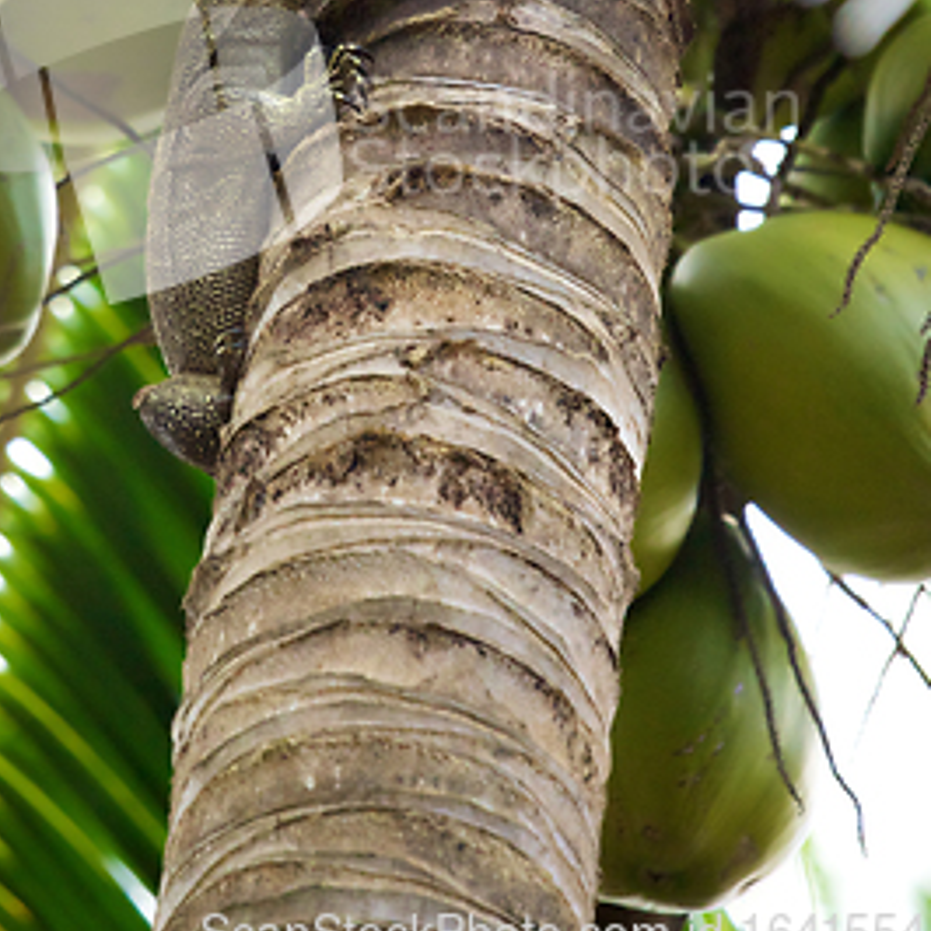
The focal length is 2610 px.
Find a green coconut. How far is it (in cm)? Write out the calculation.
Location: (705, 736)
Opposite edges: (687, 908), (726, 526)
Apparent size = sqrt((726 - 687)^2 + (908 - 526)^2) = 384 px
Actual size ≈ 25.5 cm
Depth = focal length * actual size / apparent size = 2610 * 25.5 / 384 = 173.3 cm
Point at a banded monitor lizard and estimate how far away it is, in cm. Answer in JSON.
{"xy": [246, 127], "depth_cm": 169.0}
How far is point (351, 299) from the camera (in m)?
1.284
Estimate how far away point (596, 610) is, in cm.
122.9
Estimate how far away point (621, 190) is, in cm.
132.9
